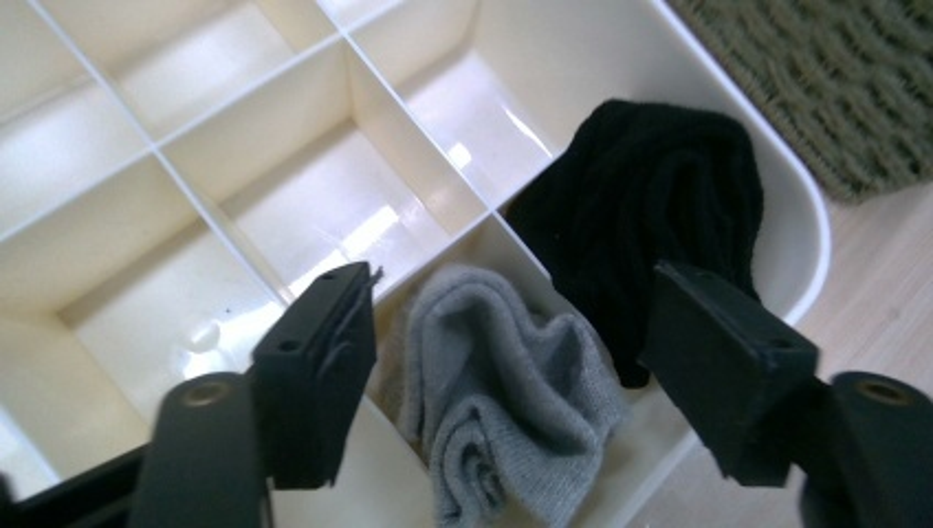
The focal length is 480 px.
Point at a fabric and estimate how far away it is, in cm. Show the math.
Position in the image: (645, 196)
Opposite edges: (559, 289), (751, 153)
Apparent size = sqrt((751 - 559)**2 + (289 - 153)**2) = 235 px
Actual size ~ 5.8 cm
Depth = focal length * actual size / apparent size = 480 * 5.8 / 235 = 11.8 cm
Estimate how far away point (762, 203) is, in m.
0.123
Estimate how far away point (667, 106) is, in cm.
11.9
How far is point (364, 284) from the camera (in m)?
0.091
